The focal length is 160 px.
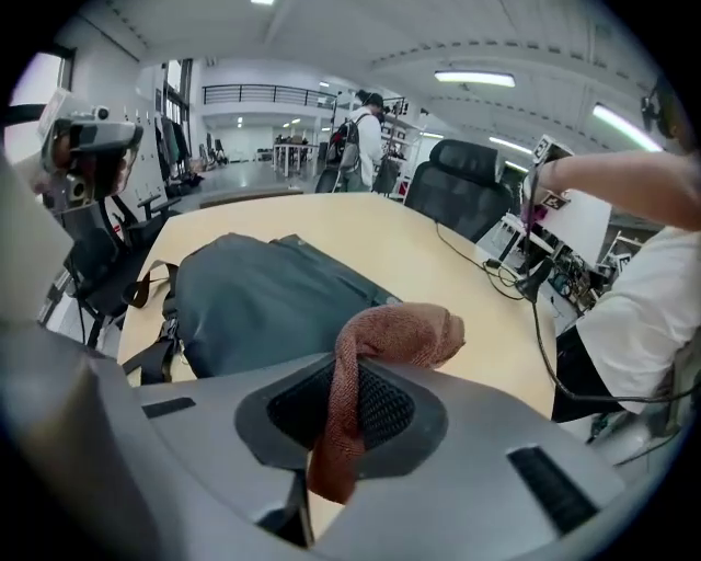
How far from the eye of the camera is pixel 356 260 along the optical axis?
35.2 centimetres

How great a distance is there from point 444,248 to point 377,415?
530 mm

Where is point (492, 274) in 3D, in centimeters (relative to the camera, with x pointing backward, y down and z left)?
(-40.9, -0.2, -44.1)

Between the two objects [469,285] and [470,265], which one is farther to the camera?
[470,265]

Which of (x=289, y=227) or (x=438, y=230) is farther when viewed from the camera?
(x=438, y=230)

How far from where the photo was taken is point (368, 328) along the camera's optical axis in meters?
0.111

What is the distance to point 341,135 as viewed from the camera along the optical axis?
47.21 inches

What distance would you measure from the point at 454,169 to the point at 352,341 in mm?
887

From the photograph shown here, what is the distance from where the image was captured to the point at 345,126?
1.129 meters

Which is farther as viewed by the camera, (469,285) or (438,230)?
(438,230)

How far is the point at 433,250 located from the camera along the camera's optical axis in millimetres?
452

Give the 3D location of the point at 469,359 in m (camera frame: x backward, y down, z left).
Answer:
(-0.201, 0.129, -0.185)

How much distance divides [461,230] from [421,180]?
0.355 metres

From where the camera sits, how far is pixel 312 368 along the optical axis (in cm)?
8.4

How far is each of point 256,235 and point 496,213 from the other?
33.20 inches

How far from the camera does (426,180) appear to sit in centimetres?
74.4

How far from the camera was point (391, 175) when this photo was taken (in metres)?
1.867

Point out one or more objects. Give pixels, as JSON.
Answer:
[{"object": "backpack", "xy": [262, 301]}]
